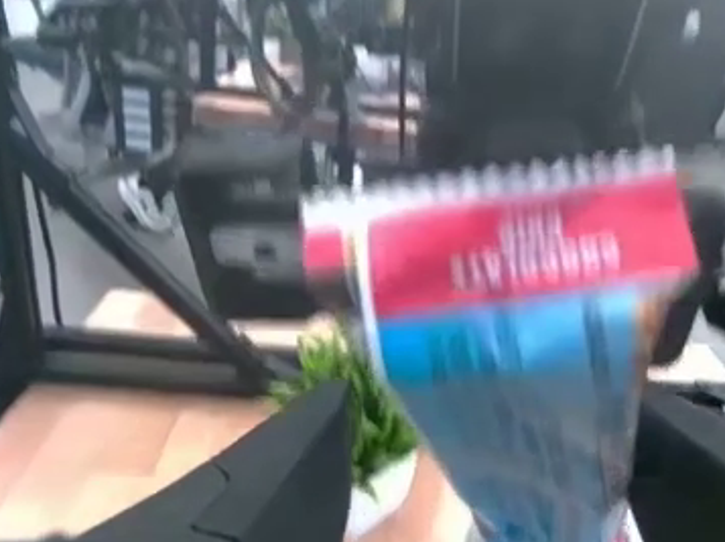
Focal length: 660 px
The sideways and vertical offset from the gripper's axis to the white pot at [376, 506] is 4.9 cm to the left and 24.6 cm down.
